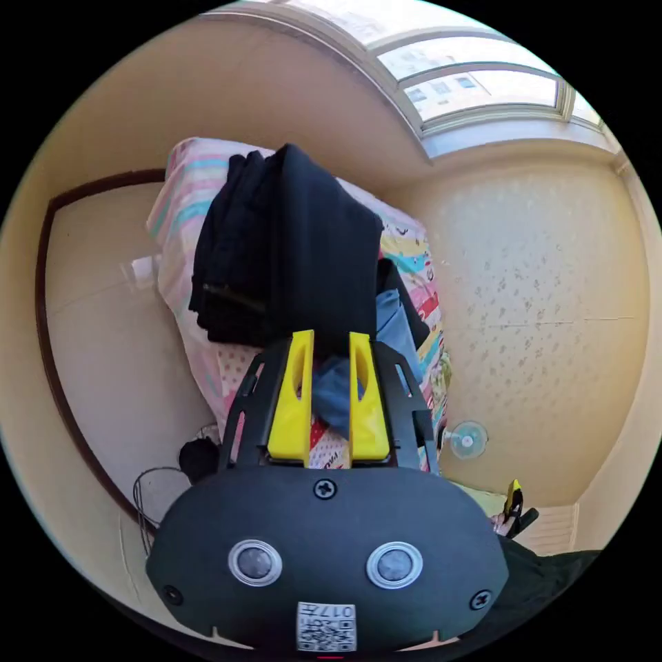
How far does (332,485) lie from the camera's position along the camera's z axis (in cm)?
4.6

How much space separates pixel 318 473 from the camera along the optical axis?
0.049 metres

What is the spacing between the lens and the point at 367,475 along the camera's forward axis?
48mm
